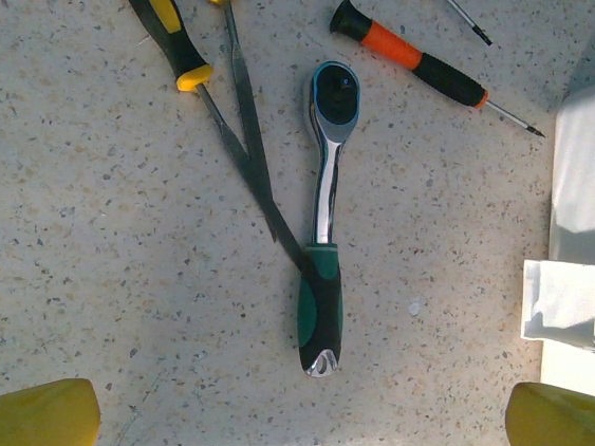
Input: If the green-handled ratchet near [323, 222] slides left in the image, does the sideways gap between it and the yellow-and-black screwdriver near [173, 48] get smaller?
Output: yes
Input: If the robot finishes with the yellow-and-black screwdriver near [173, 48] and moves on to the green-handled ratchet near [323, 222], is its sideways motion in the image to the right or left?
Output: right
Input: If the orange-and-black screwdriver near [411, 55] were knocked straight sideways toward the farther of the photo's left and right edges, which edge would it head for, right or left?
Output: left
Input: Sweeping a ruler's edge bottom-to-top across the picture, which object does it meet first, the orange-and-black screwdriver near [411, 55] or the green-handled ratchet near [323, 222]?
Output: the green-handled ratchet
